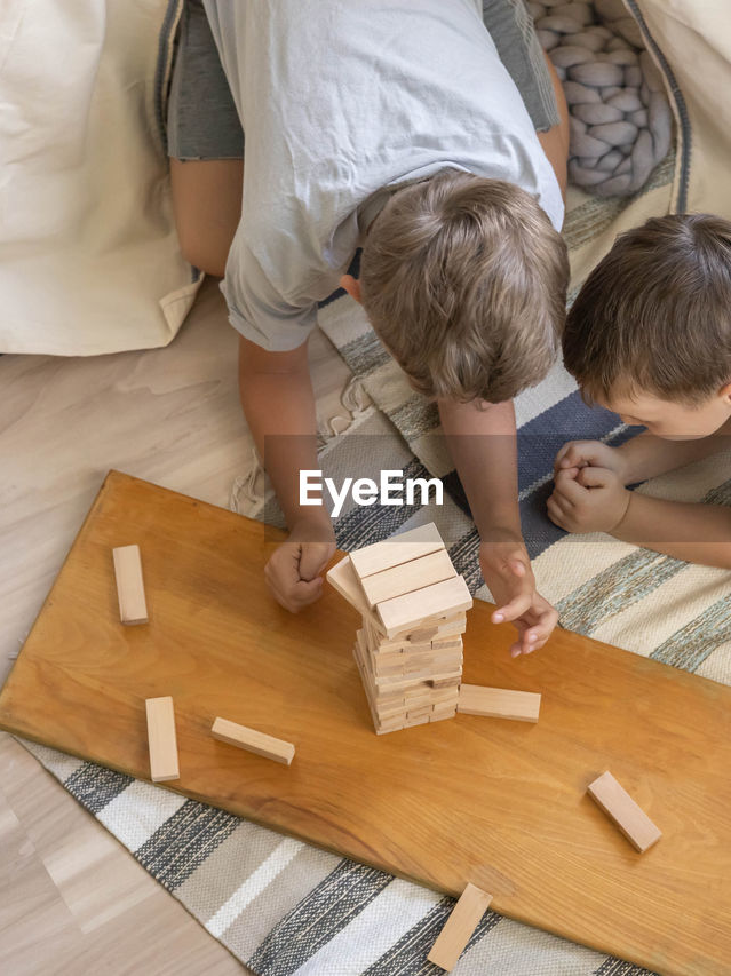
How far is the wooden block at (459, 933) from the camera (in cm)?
97.3
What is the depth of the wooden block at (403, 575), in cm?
82.6
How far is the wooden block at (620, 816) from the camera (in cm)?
99.9
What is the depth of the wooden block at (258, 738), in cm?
101.7
